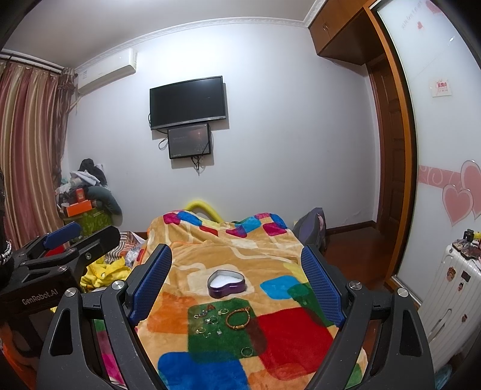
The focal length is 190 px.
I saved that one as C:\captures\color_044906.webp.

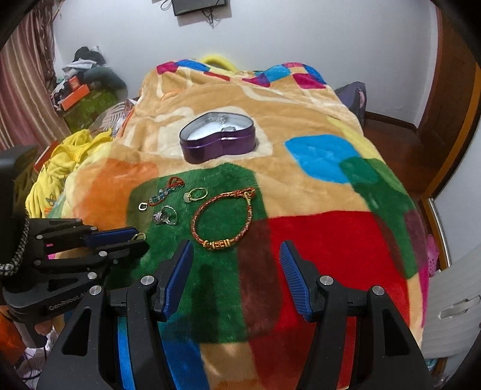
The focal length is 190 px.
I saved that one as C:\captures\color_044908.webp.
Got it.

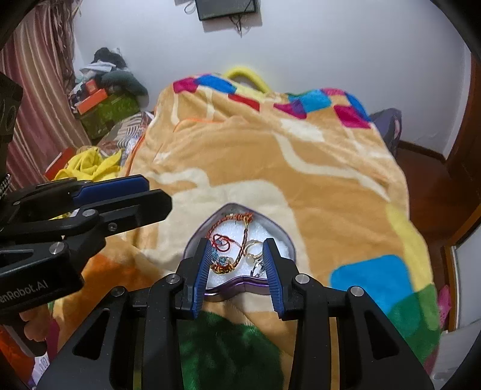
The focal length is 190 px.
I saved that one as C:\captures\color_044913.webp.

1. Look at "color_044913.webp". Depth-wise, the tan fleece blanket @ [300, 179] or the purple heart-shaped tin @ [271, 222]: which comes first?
purple heart-shaped tin
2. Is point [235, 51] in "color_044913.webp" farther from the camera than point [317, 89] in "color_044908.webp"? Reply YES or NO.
YES
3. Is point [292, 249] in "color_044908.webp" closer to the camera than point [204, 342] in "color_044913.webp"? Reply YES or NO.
YES
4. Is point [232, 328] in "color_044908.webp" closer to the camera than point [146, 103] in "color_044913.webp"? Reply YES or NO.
YES
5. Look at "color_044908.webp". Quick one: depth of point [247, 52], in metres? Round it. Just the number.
1.1
